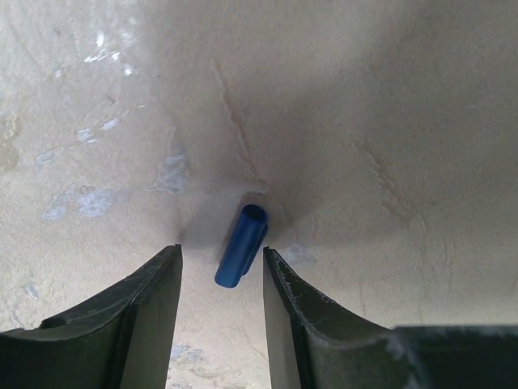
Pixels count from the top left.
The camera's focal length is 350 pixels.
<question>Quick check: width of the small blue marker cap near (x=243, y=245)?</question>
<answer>0.5 in.</answer>
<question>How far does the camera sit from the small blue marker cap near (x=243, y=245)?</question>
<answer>5.7 in.</answer>
